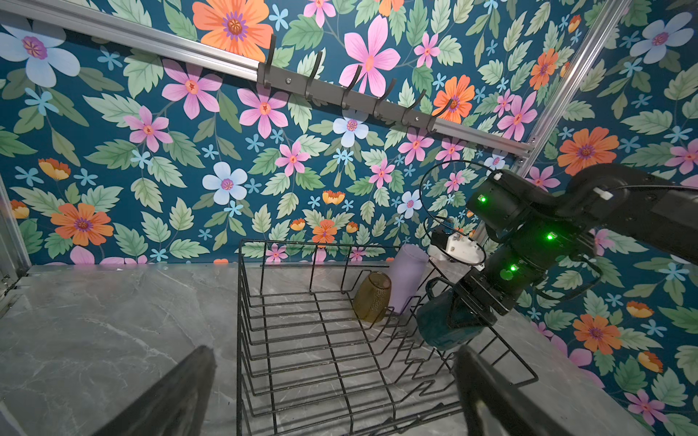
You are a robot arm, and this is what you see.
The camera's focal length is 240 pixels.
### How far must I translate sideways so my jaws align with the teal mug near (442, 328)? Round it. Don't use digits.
right by nineteen centimetres

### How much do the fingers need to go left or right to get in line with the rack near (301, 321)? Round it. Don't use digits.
left by six centimetres

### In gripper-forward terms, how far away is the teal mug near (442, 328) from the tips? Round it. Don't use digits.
twenty-three centimetres

